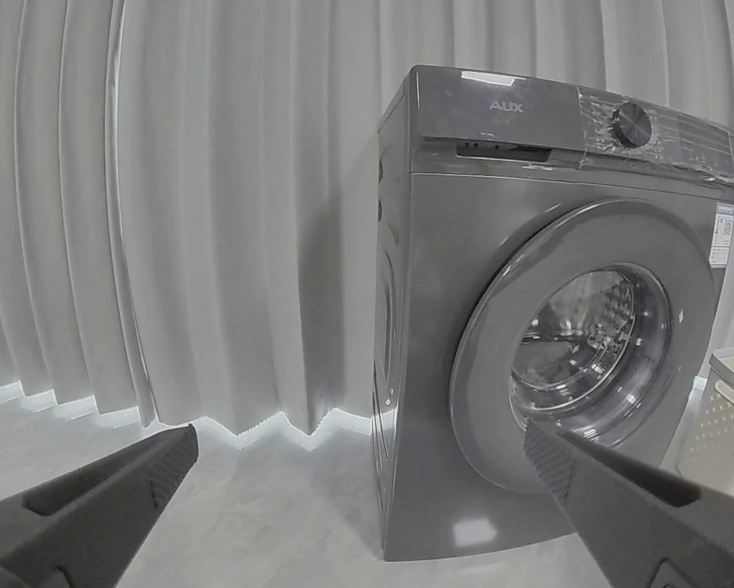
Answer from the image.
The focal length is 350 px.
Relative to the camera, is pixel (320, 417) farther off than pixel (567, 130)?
yes
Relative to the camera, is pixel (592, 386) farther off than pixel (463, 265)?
yes
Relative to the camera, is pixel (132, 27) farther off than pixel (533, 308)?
yes
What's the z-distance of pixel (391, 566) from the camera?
60.6 centimetres
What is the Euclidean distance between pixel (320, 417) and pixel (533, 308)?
73.5 centimetres
